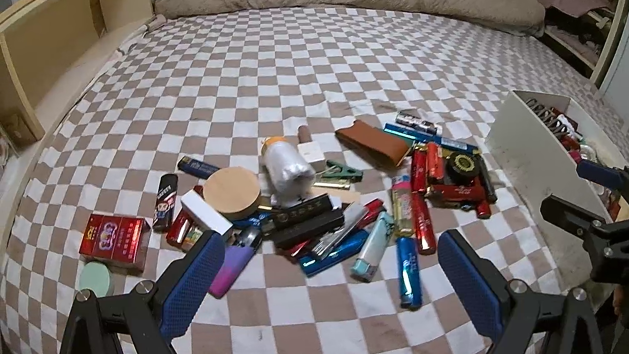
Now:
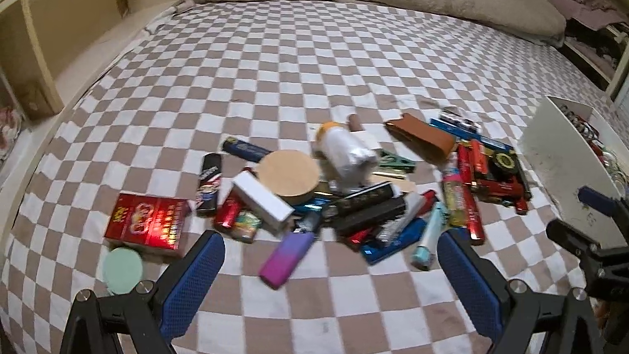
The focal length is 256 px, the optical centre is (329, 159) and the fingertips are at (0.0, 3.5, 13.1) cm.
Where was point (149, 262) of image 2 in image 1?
[116, 274]
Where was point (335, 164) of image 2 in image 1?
[272, 179]
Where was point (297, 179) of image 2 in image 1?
[237, 195]
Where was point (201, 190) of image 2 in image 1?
[157, 208]
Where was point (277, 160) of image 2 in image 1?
[221, 178]
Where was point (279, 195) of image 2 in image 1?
[220, 212]
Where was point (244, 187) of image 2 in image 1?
[189, 205]
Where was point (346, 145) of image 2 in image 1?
[282, 161]
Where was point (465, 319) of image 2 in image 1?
[408, 332]
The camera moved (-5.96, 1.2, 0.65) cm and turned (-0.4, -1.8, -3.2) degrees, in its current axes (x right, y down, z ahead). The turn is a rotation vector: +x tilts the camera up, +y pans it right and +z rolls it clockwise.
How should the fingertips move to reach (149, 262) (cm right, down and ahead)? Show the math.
In image 1: (116, 274)
Lens distortion: too large to triangulate
Depth by eye ≈ 18.4 cm
Right of the camera ≈ -17.0 cm
Down from the camera ≈ 9.7 cm
Offset = (right, down, depth) − fingertips = (-17.0, 9.7, 18.4) − (0.0, 3.5, 13.1) = (-17.0, 6.2, 5.3) cm
Would closing now pinch that exact spot? no
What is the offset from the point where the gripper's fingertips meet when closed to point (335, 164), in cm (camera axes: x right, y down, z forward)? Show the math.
In image 1: (272, 179)
Lens distortion: small
Corrected for the turn = (272, 179) rotated by (0.4, 1.8, 3.2) degrees = (279, 174)
Shift in x = 279 − 335 = -56 px
Pixels from centre = 279 − 329 = -50 px
Depth = (focal length × move right − pixels from centre × move ahead) ÷ shift = (256 × (-5.96) − (-50) × 0.65) ÷ (-56) = (-1525.76 − (-32.5)) ÷ (-56) = -1493.26 ÷ (-56) = 26.7 cm
Right of the camera = (x − centre x) × depth ÷ focal length = (335 − 329) × 26.7 ÷ 256 = 0.6 cm
Down from the camera = (y − centre y) × depth ÷ focal length = (164 − 159) × 26.7 ÷ 256 = 0.5 cm
Offset = (right, down, depth) − fingertips = (0.6, 0.5, 26.7) − (0.0, 3.5, 13.1) = (0.6, -3.0, 13.6) cm
Would closing now pinch that exact spot? no
